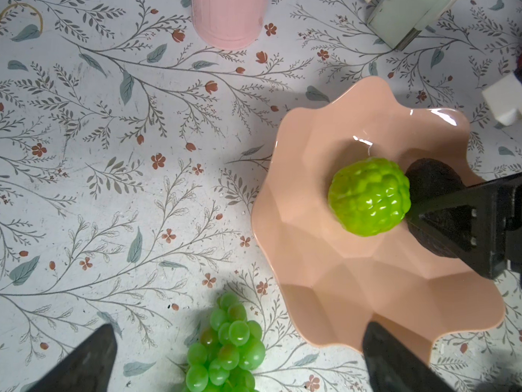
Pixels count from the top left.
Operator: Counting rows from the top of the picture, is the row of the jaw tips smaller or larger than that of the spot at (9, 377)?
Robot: The row number is smaller for the jaw tips.
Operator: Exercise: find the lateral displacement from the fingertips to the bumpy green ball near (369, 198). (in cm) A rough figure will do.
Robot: Approximately 12 centimeters right.
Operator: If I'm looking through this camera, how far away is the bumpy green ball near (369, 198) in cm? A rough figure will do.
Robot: I'd estimate 23 centimeters.
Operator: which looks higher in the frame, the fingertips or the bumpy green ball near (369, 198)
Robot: In the frame, the bumpy green ball near (369, 198) appears higher than the fingertips.
